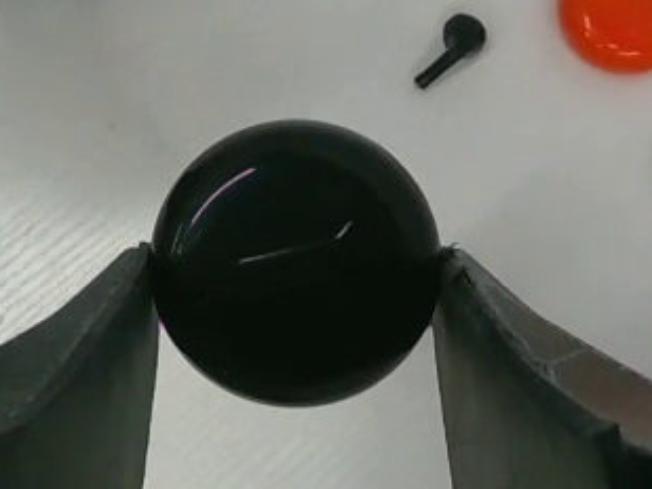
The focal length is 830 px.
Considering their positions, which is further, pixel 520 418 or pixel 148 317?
pixel 148 317

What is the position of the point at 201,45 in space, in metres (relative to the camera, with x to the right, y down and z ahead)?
(-0.047, -0.075, 0.304)

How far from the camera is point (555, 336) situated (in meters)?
0.10

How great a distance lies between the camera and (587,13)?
0.29 metres

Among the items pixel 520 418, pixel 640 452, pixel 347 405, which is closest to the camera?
pixel 640 452

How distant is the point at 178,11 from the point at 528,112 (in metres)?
0.14

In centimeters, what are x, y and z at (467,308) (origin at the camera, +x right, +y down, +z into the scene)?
(2.1, 0.9, 12.2)

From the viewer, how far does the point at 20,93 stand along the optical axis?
304 millimetres

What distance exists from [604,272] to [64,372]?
244mm

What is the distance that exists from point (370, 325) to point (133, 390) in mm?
39

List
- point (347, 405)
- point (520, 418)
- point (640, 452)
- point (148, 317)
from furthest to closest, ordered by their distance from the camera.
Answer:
1. point (347, 405)
2. point (148, 317)
3. point (520, 418)
4. point (640, 452)

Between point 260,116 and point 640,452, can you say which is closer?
point 640,452

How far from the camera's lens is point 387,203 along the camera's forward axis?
131 mm

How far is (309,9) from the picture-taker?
1.000ft

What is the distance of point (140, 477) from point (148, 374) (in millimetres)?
16

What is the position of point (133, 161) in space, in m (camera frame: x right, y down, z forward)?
(-0.071, -0.031, 0.302)

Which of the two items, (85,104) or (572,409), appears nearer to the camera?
(572,409)

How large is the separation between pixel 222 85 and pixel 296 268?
7.33 inches

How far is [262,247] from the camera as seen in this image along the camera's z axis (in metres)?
0.13

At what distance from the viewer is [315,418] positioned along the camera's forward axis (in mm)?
296

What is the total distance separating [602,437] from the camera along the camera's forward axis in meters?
0.07

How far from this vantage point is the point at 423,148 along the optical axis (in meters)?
0.30

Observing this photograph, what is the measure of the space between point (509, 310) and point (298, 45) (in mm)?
212
